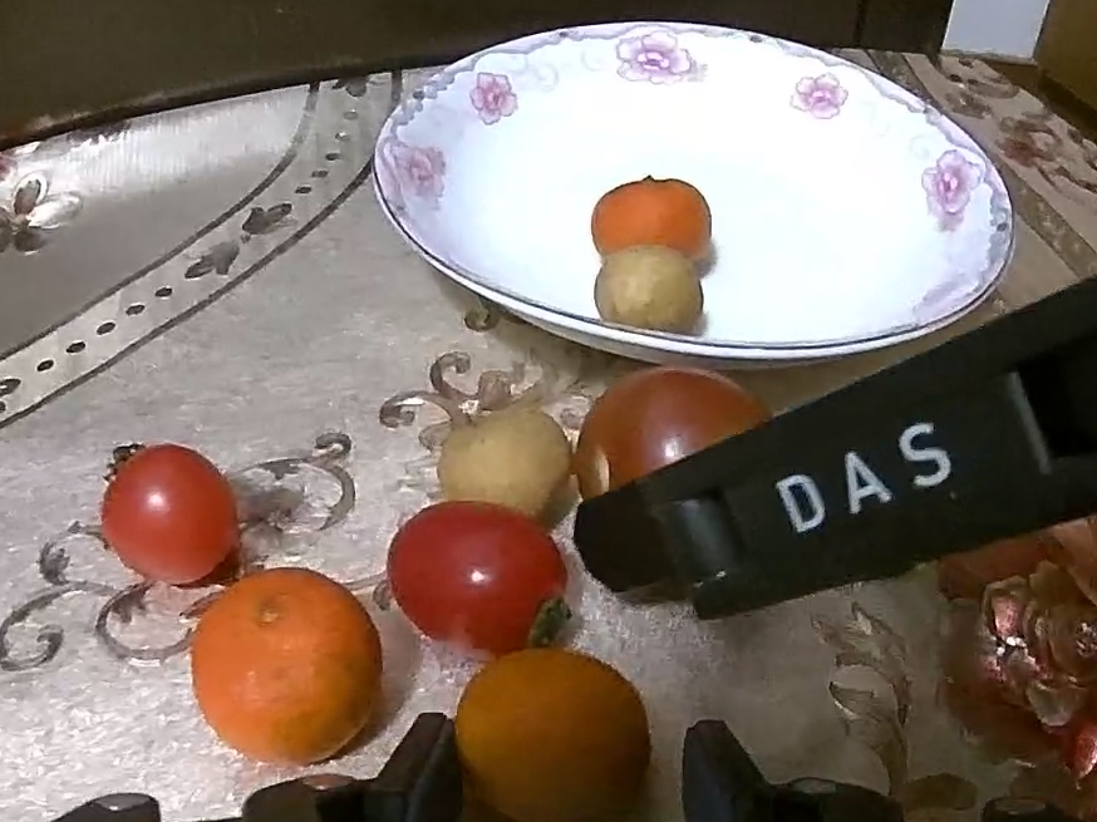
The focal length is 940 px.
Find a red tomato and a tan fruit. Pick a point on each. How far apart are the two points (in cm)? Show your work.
Red tomato: at (477, 577), depth ≈ 16.6 cm
Tan fruit: at (505, 462), depth ≈ 18.6 cm
Gap across the image ≈ 2.2 cm
Depth gap = 18.6 − 16.6 = 2.0 cm
Total distance = √(gap across the image² + depth gap²) = √(2.2² + 2.0²) = 3.0 cm
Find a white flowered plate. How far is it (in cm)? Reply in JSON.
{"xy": [816, 180], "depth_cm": 28.0}
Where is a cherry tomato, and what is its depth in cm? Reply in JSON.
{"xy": [170, 512], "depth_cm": 17.3}
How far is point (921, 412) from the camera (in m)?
0.086
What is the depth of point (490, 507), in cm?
17.6
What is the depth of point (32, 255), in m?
0.259
